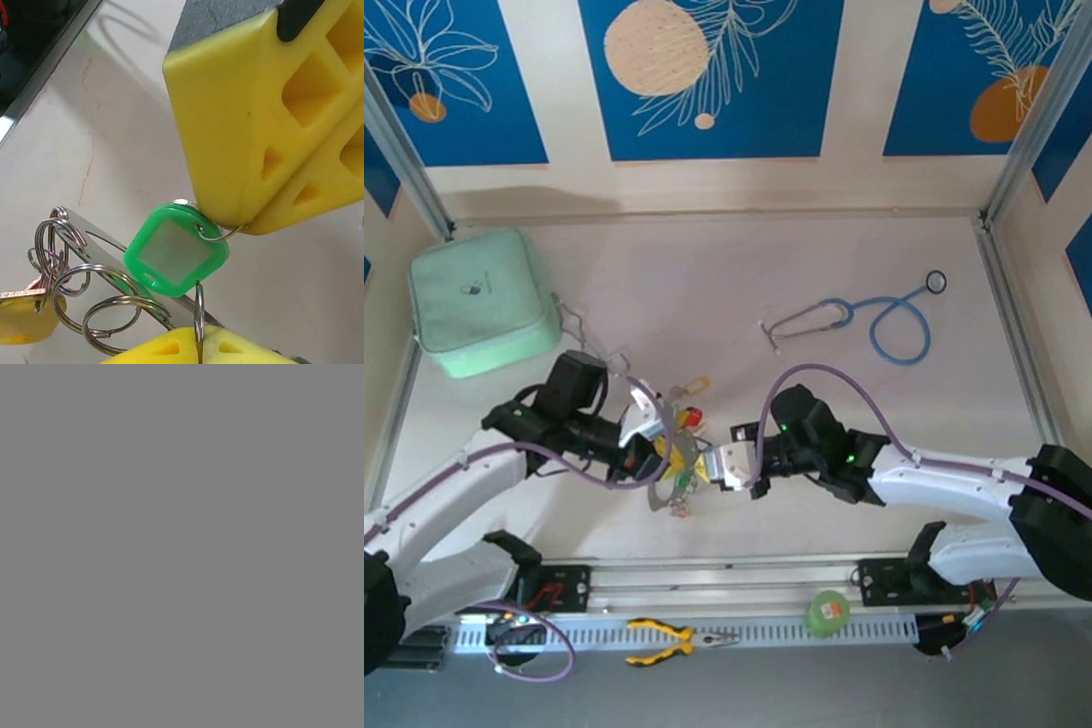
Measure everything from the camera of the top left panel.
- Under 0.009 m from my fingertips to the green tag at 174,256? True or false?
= False
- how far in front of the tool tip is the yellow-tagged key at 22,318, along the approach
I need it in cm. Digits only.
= 4.2
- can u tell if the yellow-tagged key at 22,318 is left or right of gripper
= left
